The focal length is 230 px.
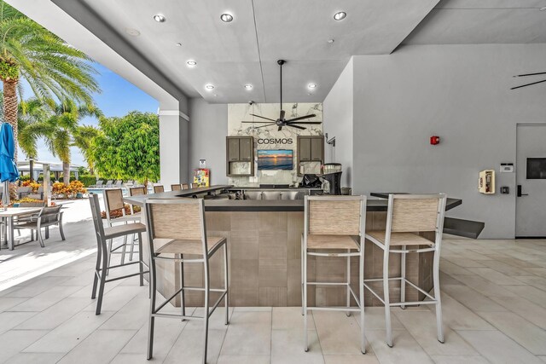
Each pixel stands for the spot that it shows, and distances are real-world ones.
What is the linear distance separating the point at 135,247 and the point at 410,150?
503cm

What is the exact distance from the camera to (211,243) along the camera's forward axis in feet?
5.75

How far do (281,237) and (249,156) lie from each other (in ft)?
15.8

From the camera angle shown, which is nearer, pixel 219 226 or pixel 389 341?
pixel 389 341

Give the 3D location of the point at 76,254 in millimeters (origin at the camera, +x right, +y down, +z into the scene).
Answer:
(-3014, 1111, 3586)

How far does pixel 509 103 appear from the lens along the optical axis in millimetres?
4191

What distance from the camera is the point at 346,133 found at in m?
4.52

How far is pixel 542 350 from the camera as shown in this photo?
5.30 feet

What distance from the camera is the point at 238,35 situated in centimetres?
352

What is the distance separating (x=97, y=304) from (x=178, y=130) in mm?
5060

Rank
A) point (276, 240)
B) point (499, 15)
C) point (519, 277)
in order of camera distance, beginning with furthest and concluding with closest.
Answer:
point (499, 15)
point (519, 277)
point (276, 240)

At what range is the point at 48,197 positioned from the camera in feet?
18.5

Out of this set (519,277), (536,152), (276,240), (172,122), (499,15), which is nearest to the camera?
(276,240)

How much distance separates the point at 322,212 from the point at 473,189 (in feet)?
13.8

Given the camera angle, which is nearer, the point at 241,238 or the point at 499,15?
the point at 241,238

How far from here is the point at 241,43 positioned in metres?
3.73

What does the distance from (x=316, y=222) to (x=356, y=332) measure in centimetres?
96

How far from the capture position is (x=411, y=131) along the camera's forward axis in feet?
13.6

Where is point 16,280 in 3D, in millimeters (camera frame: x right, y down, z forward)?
(-2962, 1133, 2703)

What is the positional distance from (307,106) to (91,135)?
1374 centimetres

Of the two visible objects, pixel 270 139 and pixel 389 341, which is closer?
pixel 389 341

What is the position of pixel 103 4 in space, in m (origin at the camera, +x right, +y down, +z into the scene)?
(-2.38, -2.49, 3.29)

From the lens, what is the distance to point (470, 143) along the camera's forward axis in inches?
165
